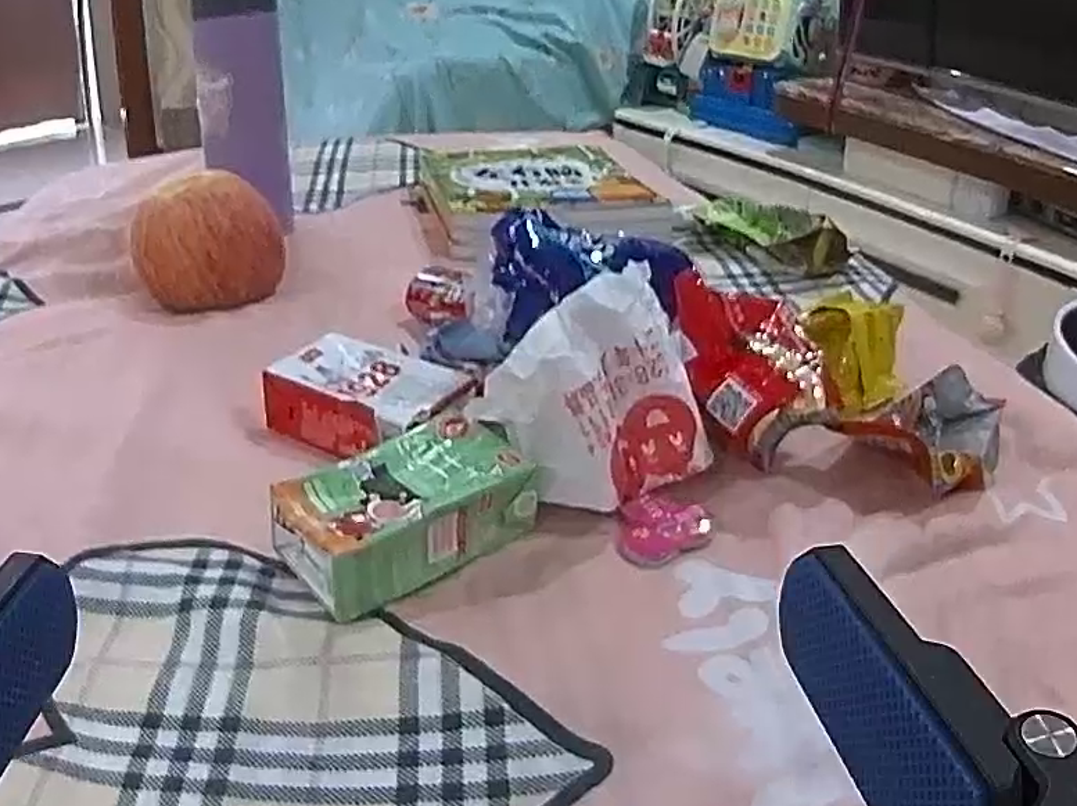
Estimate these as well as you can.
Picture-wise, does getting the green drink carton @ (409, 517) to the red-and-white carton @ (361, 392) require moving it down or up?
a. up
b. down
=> a
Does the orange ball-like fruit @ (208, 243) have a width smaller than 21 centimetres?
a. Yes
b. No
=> a
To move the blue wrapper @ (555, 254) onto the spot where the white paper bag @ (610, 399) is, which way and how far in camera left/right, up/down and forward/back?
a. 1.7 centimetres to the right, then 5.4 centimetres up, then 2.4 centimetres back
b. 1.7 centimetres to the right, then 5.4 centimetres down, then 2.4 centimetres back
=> b
